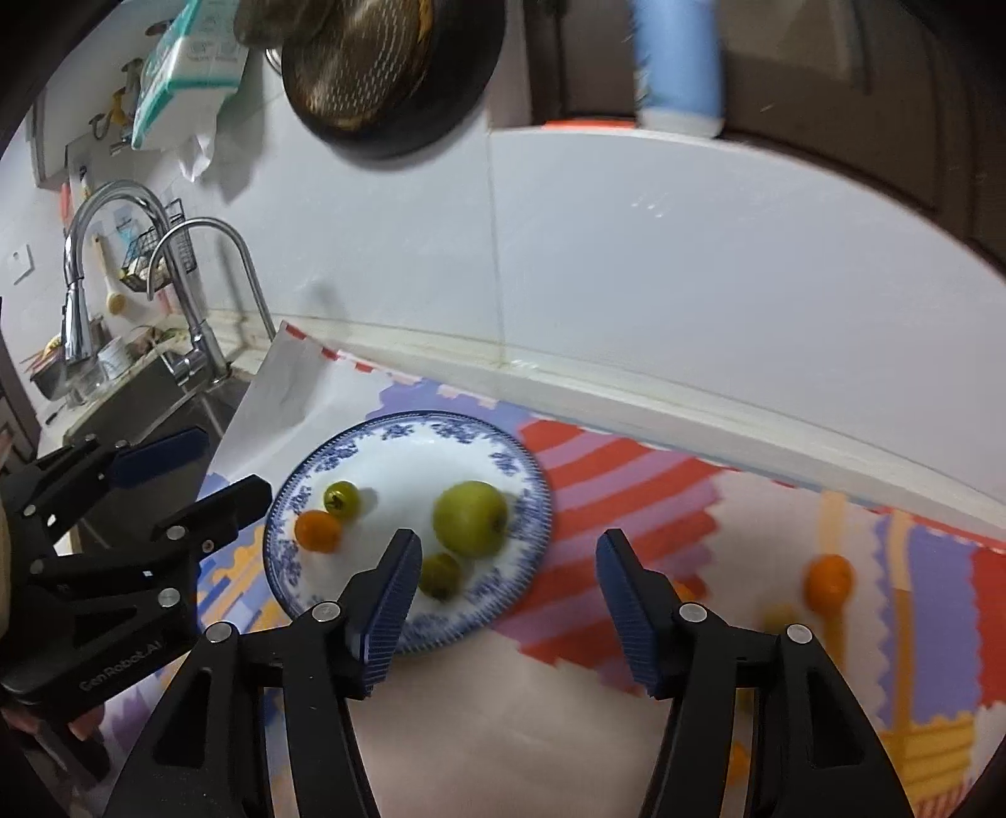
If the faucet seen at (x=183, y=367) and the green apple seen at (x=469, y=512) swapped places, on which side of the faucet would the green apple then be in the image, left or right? Left.
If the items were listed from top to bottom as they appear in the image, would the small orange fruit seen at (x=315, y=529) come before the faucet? No.
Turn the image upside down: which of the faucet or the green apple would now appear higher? The green apple.
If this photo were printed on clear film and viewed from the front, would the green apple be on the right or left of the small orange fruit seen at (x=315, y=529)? Right.
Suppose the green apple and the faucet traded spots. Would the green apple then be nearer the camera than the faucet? No.
